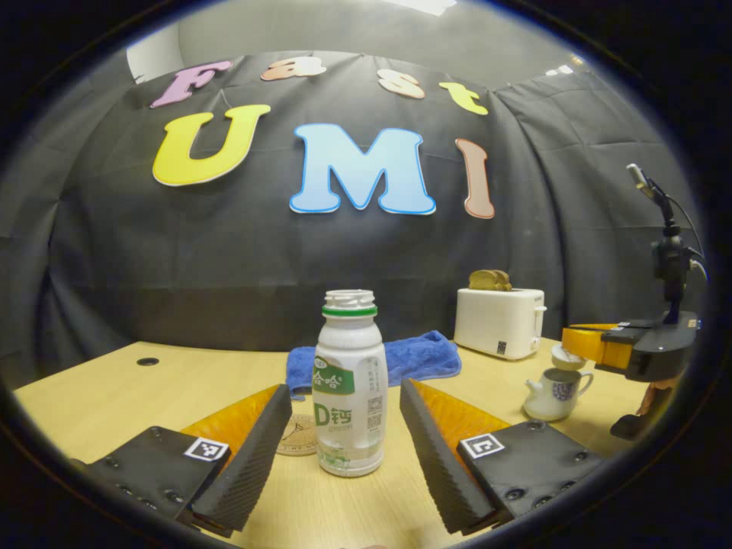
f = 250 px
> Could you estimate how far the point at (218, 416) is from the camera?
84mm.
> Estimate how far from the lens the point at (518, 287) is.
743mm.
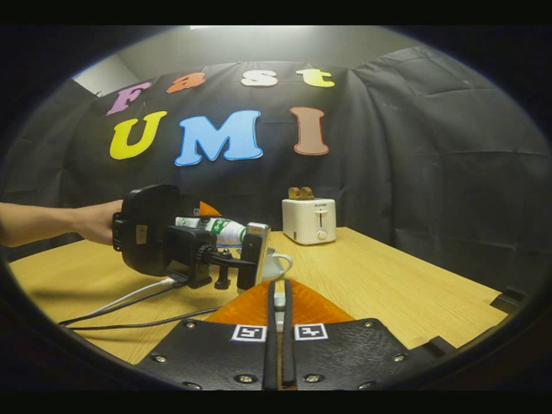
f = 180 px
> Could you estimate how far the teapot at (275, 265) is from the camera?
319mm.
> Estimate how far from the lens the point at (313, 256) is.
422mm.
